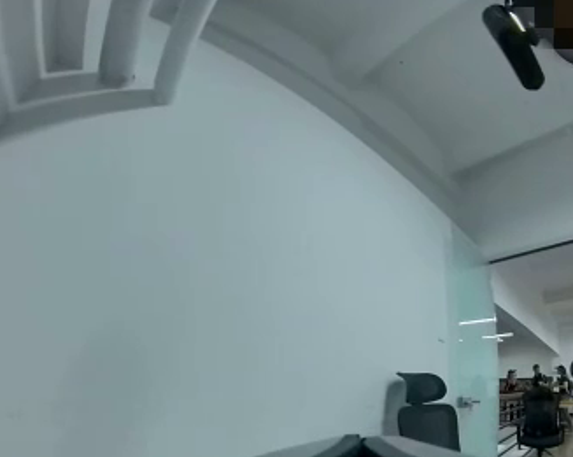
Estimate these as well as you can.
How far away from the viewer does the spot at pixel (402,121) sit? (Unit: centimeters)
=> 239.1cm or so.
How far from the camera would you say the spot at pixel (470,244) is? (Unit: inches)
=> About 81.8in.
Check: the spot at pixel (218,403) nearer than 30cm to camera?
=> no
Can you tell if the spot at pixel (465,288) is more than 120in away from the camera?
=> no
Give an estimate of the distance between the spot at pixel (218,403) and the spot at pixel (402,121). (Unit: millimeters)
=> approx 2624mm
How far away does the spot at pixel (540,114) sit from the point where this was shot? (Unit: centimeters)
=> Its depth is about 187.4cm.
